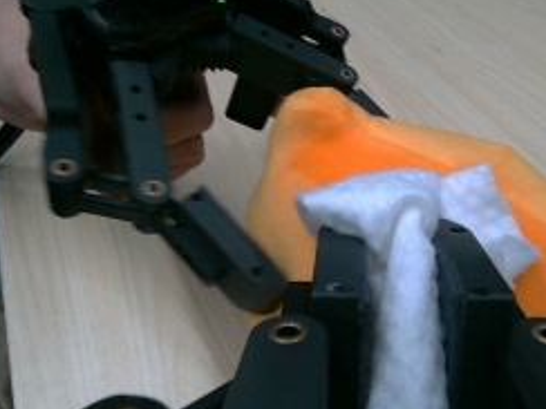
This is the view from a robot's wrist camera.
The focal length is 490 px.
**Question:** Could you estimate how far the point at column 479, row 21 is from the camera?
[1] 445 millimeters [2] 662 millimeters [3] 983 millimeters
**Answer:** 1

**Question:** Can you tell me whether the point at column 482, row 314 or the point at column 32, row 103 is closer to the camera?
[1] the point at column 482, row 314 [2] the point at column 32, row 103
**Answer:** 1

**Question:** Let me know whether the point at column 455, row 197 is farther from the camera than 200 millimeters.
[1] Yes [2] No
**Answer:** 2

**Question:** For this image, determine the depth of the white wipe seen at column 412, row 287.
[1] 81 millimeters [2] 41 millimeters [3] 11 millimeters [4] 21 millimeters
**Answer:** 1

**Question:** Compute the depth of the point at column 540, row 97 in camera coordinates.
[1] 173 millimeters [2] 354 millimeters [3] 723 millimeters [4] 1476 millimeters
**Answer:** 2

